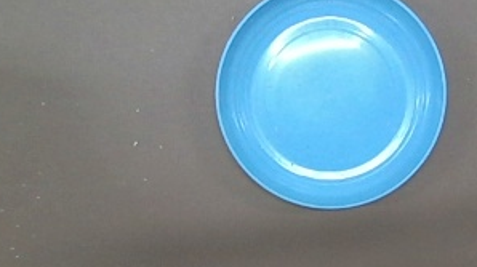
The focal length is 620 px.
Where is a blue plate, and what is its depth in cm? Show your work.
Location: (332, 85)
Endpoints: (216, 94), (445, 94)
Span in the image = 445 - 216 = 229 px
Physical span ≈ 19.7 cm
Distance = focal length * physical span / span in the image = 620 * 19.7 / 229 = 53.3 cm
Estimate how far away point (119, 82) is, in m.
0.557
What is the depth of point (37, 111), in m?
0.559
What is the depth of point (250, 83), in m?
0.545
